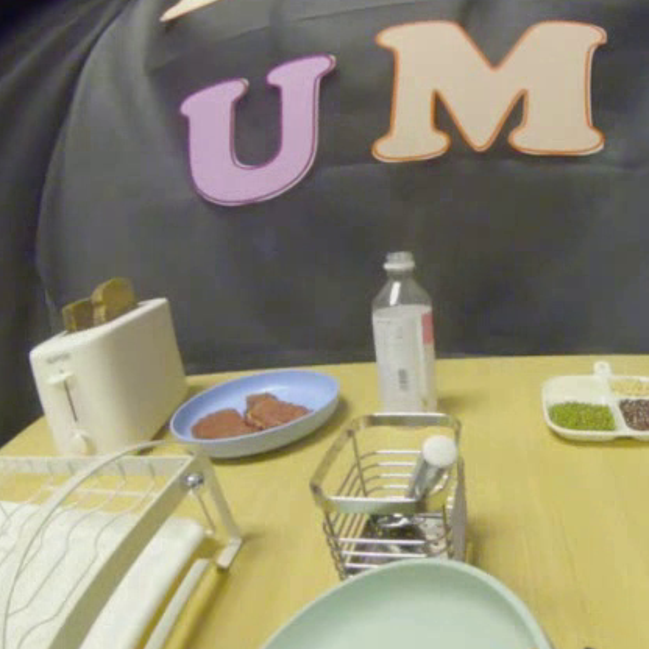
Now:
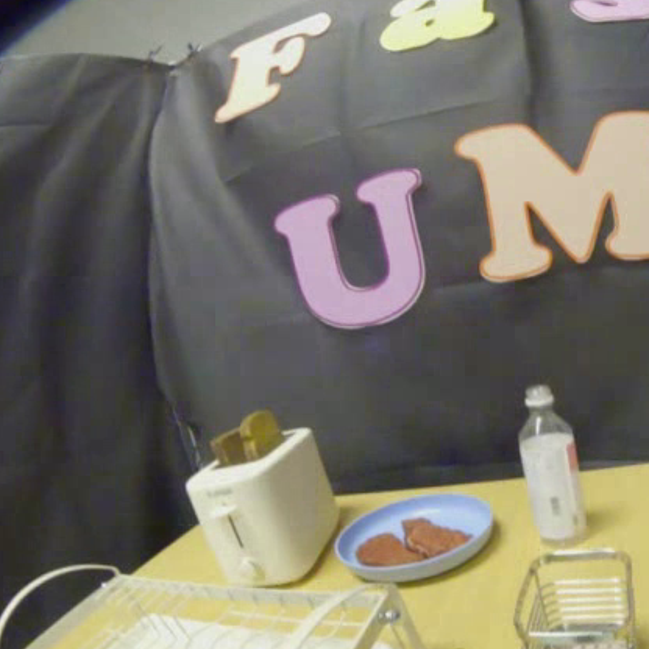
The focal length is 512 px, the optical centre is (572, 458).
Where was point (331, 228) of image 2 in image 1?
[234, 109]
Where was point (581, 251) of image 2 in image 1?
[481, 141]
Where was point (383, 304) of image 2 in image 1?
[267, 182]
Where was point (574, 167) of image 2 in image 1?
[494, 63]
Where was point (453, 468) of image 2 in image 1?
[315, 352]
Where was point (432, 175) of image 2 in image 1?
[347, 61]
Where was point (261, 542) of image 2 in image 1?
[95, 413]
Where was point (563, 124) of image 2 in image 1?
[496, 26]
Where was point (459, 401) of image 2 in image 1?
[333, 286]
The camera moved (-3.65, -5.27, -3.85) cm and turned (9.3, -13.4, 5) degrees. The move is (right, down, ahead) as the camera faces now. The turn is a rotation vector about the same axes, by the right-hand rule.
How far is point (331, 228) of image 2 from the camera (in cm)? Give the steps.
Match in image 1: (234, 109)
Lens distortion: too large to triangulate
Depth by eye ≈ 75.7 cm
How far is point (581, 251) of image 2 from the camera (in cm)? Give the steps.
Match in image 1: (481, 141)
Lens distortion: too large to triangulate
Depth by eye ≈ 76.9 cm
